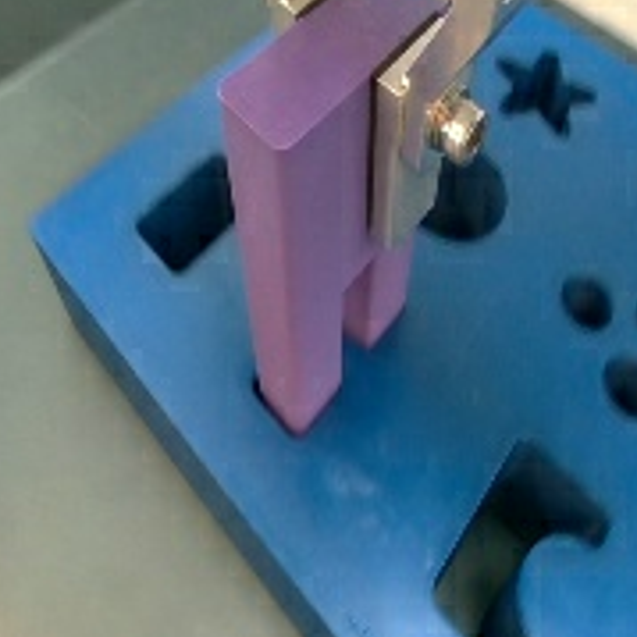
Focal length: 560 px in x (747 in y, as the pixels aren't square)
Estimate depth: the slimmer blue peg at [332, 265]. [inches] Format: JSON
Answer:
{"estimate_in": null}
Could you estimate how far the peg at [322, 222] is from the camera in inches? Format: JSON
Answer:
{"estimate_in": 5.1}
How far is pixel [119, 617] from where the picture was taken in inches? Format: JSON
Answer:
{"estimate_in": 7.7}
